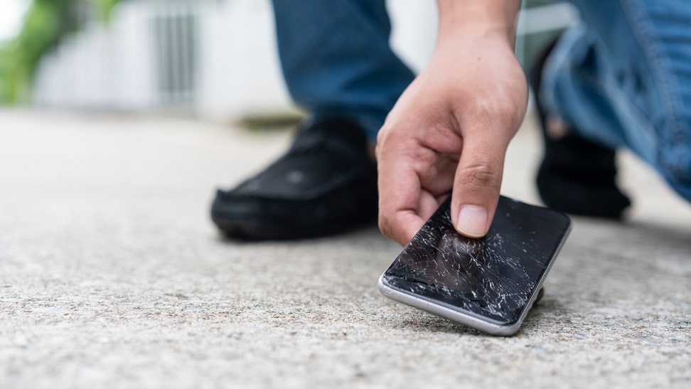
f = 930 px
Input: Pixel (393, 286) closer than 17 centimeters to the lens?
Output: no
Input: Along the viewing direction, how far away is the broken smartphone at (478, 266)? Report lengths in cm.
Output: 43.4 centimeters.
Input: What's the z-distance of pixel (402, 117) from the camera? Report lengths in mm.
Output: Roughly 459 millimeters.
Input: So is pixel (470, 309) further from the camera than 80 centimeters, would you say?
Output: no
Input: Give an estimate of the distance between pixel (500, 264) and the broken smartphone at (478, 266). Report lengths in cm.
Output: My estimate is 1.3 centimeters.
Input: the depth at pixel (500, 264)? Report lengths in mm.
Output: The camera is 440 millimeters from pixel (500, 264).
